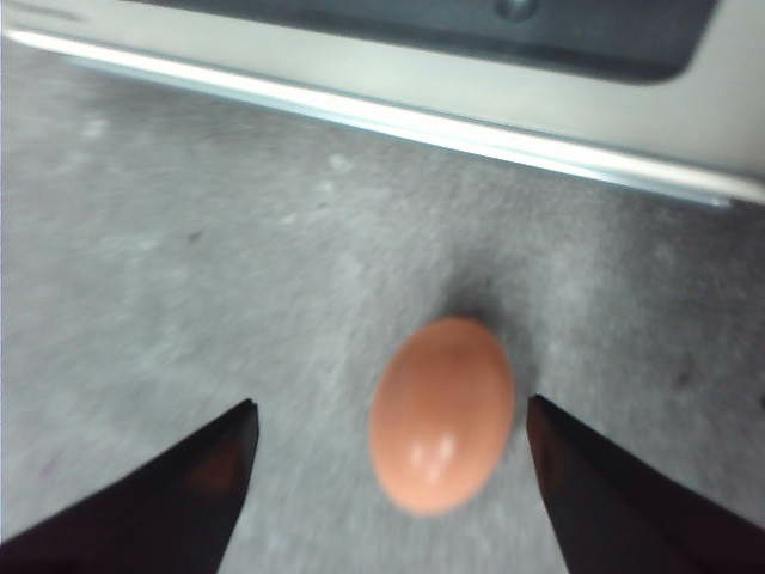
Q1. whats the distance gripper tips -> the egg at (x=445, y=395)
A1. Roughly 1.4 inches.

